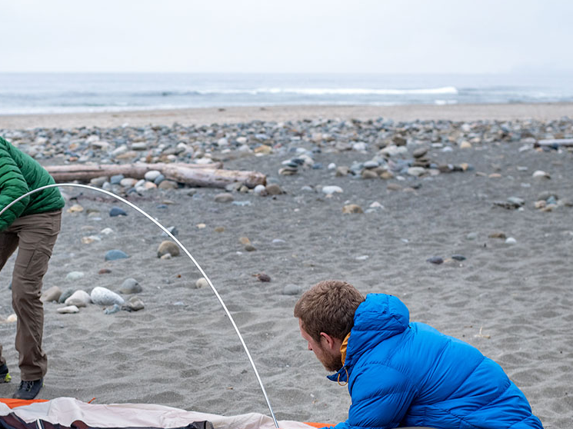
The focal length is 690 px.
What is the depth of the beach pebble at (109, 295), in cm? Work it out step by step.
Edges: (90, 294), (124, 300)
Physical size ≈ 32.3 cm
Apparent size = √((124 - 90)² + (300 - 294)²) = 35 px
Depth = focal length × physical size / apparent size = 690 × 32.3 / 35 = 636.8 cm
